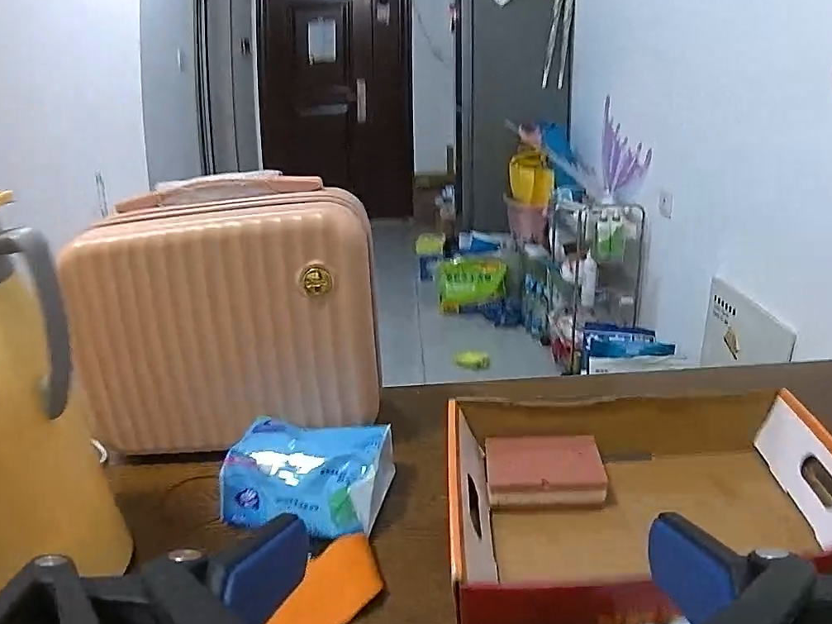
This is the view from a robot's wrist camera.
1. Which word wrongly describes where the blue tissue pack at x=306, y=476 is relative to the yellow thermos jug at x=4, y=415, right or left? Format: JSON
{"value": "left"}
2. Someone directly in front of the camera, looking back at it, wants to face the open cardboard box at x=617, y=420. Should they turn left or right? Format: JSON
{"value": "left"}
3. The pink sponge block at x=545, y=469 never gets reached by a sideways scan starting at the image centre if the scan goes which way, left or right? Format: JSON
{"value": "left"}
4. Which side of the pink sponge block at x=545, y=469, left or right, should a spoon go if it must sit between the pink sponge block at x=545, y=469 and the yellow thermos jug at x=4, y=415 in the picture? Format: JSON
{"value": "left"}
